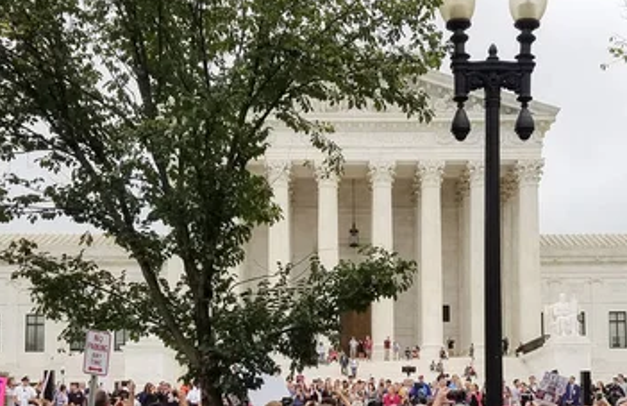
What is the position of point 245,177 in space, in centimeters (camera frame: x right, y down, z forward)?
(-78, -29, 1252)

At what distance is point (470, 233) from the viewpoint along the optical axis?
60.1 meters

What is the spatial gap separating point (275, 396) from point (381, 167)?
43.5 metres

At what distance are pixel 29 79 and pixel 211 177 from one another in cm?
228

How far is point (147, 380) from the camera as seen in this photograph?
53.8m

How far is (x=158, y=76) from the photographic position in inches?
493

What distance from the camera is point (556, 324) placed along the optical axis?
4862cm

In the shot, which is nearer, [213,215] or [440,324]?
[213,215]

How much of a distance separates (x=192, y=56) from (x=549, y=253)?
192ft

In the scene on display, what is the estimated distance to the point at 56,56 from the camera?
12019 mm

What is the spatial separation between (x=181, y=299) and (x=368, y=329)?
51658 mm

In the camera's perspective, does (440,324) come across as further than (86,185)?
Yes

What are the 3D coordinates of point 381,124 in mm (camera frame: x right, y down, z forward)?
(3698, -4274, 58811)

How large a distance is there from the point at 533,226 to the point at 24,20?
4913 centimetres

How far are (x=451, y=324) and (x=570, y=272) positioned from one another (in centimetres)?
958

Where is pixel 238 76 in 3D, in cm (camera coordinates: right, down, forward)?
(-83, -140, 1204)

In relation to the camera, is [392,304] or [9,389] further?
[392,304]

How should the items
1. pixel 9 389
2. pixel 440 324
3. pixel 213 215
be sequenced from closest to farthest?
pixel 213 215 < pixel 9 389 < pixel 440 324

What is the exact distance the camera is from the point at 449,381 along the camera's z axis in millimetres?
35991

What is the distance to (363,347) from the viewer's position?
5997 cm

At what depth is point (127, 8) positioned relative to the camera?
1211 cm

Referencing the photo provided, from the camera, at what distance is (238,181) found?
40.3 ft

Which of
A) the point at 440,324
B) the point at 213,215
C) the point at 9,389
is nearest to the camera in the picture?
the point at 213,215
